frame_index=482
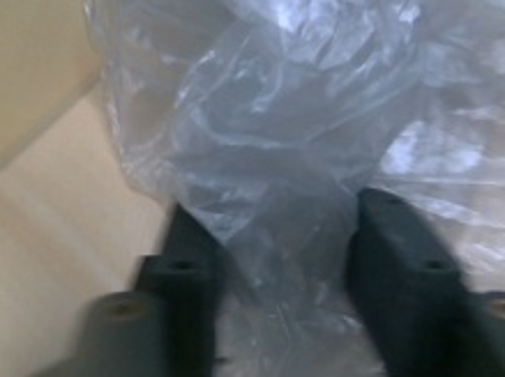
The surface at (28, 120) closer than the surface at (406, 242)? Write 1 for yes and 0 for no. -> 0
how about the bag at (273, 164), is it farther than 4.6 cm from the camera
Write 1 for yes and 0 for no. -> 1
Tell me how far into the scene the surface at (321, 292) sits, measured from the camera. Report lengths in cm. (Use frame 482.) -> 9.0
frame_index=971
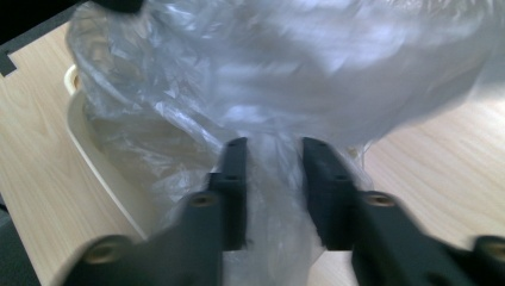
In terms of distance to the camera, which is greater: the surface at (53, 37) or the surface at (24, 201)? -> surface at (53, 37)
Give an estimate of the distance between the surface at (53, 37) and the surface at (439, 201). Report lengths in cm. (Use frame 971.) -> 56.1
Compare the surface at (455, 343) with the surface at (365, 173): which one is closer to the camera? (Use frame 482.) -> surface at (455, 343)
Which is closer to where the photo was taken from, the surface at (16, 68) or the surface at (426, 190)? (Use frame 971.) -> surface at (426, 190)
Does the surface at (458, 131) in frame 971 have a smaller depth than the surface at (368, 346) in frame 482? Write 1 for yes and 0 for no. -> 0
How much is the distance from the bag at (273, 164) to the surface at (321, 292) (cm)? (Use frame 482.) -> 2.5
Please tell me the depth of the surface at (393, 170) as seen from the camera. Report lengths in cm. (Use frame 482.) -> 9.6
